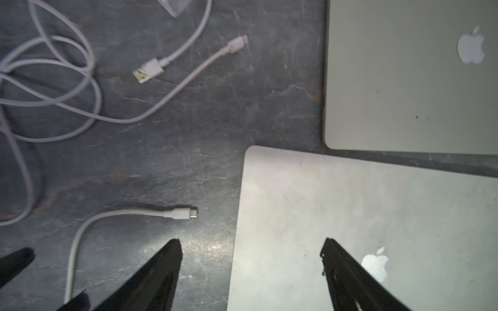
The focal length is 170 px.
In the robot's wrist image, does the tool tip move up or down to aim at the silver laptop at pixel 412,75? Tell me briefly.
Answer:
Up, in its own frame.
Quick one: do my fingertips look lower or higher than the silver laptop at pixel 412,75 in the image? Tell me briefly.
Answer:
The fingertips are lower in the image.
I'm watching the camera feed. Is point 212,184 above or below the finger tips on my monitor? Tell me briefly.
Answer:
In the image, point 212,184 is above the finger tips.
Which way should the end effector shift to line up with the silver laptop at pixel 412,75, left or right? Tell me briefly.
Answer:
Confirmed: right.
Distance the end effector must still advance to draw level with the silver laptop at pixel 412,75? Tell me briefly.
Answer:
5.4 inches forward.
